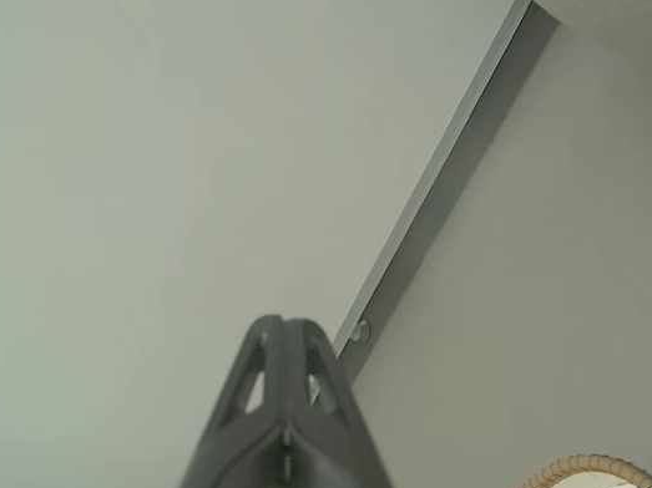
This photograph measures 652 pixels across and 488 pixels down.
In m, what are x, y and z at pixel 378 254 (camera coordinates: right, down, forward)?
(0.067, 0.015, 0.819)

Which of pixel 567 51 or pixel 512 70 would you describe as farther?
pixel 512 70

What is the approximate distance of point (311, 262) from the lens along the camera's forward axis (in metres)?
0.80

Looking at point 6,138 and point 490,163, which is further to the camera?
point 490,163

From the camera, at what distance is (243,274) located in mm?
780

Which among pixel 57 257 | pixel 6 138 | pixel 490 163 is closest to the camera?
pixel 6 138

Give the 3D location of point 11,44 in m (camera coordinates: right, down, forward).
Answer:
(-0.306, -0.196, 0.579)

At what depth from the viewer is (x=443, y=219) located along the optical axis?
2.815 feet

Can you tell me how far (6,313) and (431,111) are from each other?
0.56 meters

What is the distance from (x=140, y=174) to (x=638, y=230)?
506 millimetres

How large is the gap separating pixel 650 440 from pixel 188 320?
1.728ft

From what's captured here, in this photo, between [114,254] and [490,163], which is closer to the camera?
[114,254]

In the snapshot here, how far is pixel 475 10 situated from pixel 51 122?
0.47m

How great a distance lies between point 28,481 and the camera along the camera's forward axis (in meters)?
0.85

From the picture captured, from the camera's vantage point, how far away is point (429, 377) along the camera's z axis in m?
0.79

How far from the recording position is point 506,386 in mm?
675

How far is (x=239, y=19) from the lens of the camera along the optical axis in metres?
0.63

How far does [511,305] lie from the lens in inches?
27.74

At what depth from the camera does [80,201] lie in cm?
67.4

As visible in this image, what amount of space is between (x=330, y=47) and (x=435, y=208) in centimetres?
30.1

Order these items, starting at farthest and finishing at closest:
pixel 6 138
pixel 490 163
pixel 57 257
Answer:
1. pixel 490 163
2. pixel 57 257
3. pixel 6 138

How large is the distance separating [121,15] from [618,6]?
1.502 ft

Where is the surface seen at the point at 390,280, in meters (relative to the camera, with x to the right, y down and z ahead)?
(0.095, 0.056, 0.932)
